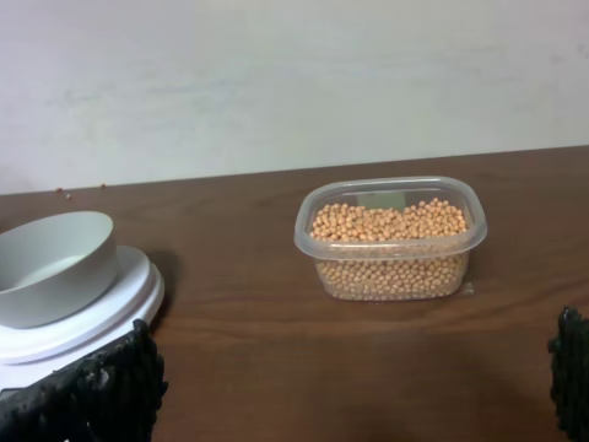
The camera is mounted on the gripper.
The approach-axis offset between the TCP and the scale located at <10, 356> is 14.9 cm.
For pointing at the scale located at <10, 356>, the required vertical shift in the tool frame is down.
